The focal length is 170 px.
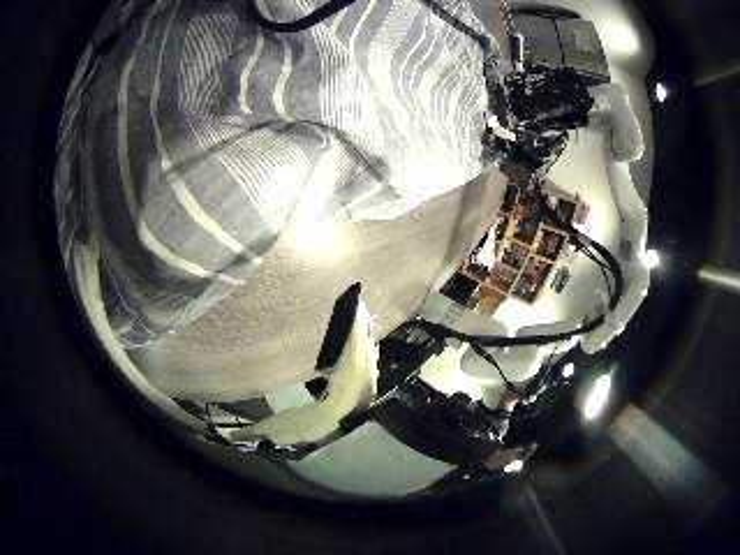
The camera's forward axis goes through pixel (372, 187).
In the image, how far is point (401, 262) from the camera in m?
0.216

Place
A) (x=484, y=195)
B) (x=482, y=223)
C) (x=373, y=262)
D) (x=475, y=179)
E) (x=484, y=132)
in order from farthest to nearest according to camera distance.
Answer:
(x=482, y=223) > (x=484, y=195) > (x=475, y=179) > (x=484, y=132) > (x=373, y=262)

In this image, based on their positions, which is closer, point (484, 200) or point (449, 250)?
point (449, 250)

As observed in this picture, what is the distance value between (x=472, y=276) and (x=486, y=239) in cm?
108.1

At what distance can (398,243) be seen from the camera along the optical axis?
200mm

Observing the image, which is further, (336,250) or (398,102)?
(336,250)

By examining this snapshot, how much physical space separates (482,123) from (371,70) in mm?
267

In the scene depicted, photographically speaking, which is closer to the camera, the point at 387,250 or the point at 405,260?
the point at 387,250

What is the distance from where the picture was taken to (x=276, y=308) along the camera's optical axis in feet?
0.368

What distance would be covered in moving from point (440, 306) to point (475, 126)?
1.540 feet

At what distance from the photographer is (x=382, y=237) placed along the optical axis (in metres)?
0.176

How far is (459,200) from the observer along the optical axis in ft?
0.973

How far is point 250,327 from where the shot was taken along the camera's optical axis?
3.86 inches

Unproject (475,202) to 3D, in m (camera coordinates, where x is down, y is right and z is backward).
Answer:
(0.036, 0.242, -0.376)

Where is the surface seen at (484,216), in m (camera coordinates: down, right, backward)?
(0.094, 0.362, -0.503)

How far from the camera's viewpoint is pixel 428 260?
27.8 centimetres

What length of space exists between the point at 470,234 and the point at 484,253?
1.350m

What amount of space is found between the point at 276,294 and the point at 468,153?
0.295 m

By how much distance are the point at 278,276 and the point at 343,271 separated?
61 mm

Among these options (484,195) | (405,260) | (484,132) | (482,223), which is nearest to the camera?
(405,260)

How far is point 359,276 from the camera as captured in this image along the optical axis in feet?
0.554

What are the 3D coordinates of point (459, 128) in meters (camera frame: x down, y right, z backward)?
(-0.074, 0.109, -0.201)

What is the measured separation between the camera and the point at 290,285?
117mm
